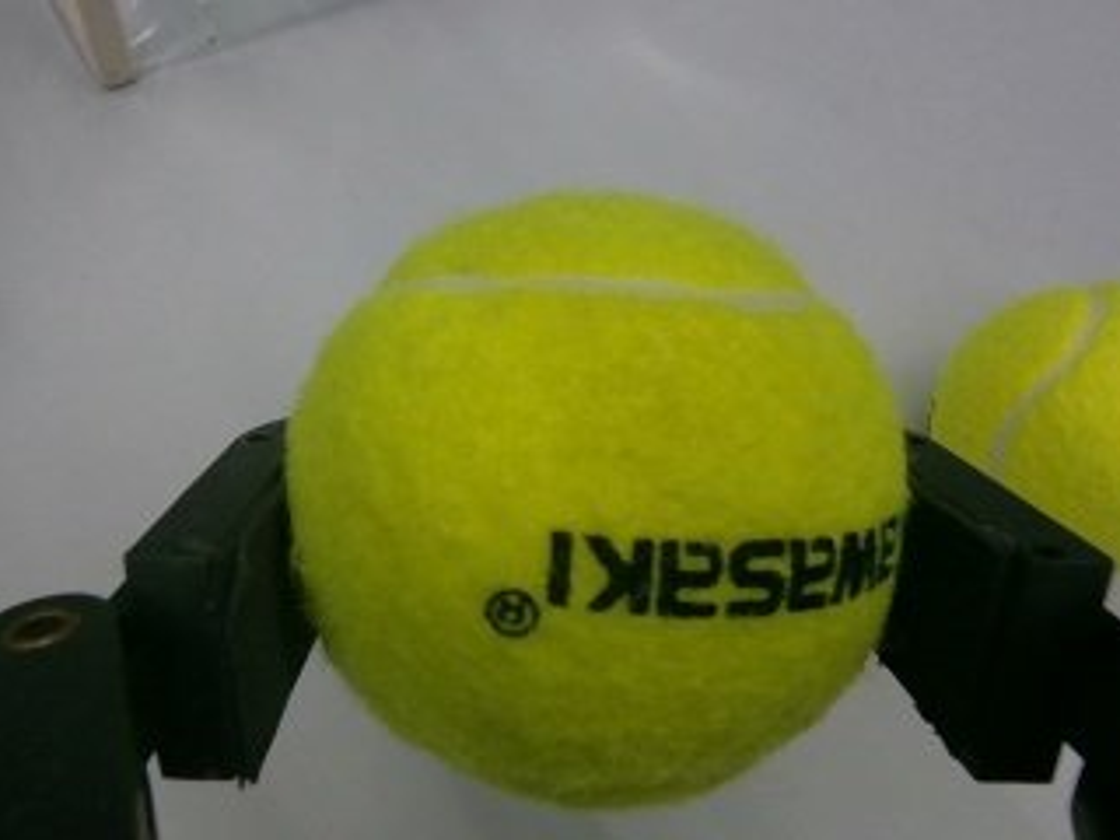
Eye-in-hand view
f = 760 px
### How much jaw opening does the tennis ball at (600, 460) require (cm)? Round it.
Roughly 5 centimeters.

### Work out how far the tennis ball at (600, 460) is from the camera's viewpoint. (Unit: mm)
61 millimeters from the camera.

